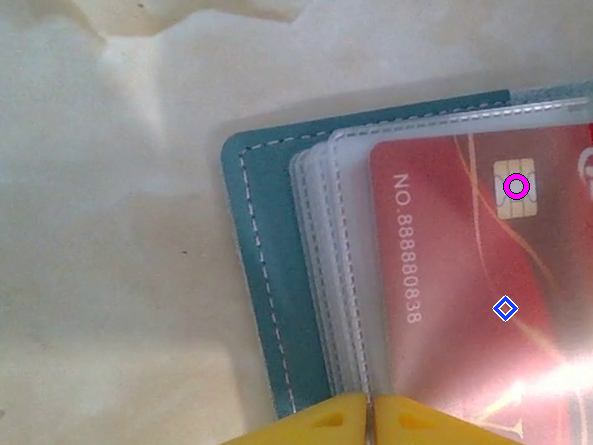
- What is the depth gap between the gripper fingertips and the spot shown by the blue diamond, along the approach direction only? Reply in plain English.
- Looks like 0.4 inches.
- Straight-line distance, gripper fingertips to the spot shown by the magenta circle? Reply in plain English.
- I'd put it at 2.0 inches.
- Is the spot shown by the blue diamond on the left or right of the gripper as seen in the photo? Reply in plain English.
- Looks like right.
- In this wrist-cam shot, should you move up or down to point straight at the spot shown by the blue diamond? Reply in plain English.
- Needs to go up.
